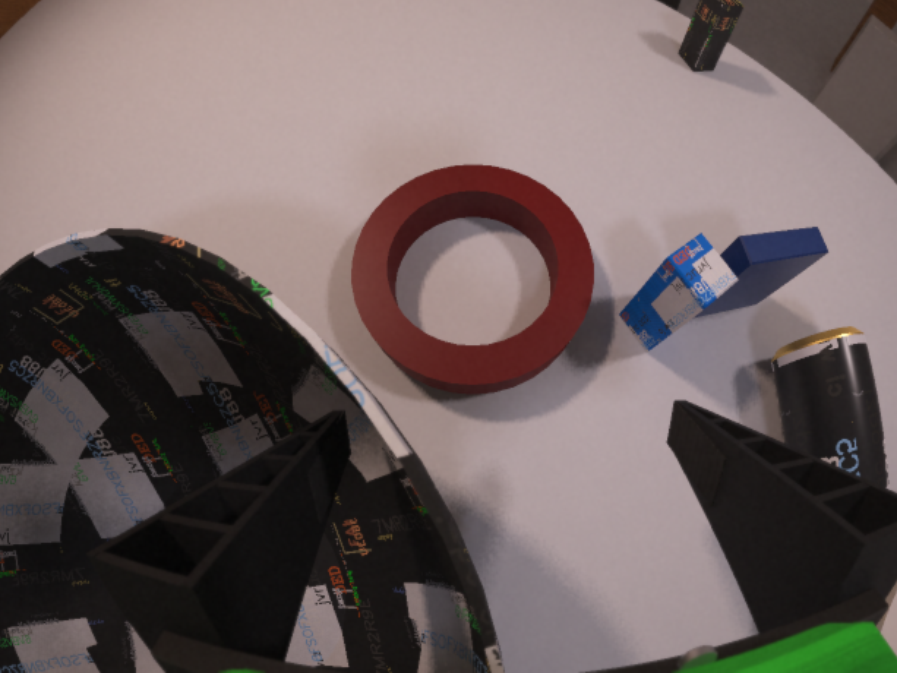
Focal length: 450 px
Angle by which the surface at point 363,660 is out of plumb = 53°
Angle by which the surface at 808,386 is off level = 63°
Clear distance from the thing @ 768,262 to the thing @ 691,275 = 0.3 inches
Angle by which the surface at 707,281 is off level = 0°
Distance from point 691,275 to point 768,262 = 1.5 inches
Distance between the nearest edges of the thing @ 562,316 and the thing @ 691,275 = 0.7 inches
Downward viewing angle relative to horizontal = 73°
